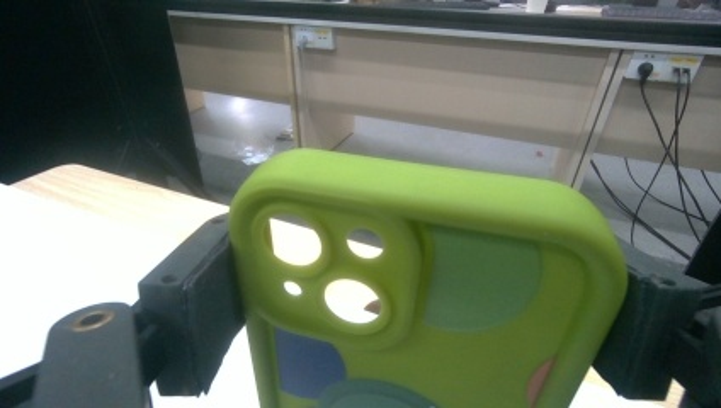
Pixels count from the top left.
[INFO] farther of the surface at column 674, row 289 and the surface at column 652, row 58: The surface at column 652, row 58
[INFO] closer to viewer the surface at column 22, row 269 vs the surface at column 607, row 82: The surface at column 22, row 269
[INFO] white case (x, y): Not in this picture
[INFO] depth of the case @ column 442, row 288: 74mm
